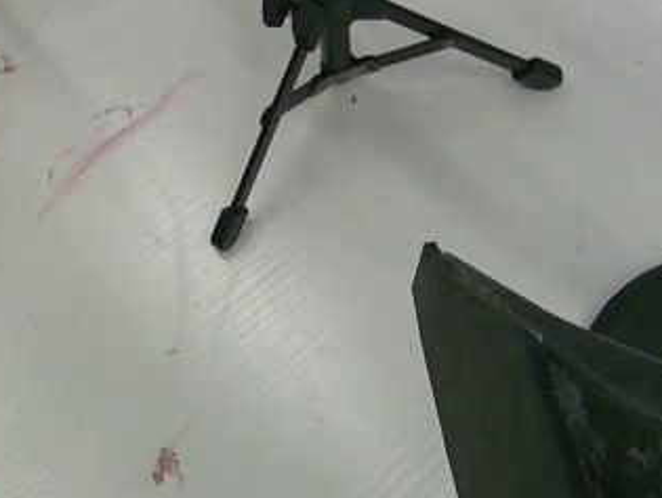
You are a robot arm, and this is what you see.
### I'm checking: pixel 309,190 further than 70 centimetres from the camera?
No

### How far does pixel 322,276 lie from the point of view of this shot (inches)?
Seen from the camera, pixel 322,276 lies at a depth of 15.2 inches.

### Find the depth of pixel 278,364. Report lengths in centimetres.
Pixel 278,364 is at a depth of 37.4 centimetres.

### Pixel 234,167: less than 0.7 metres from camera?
Yes

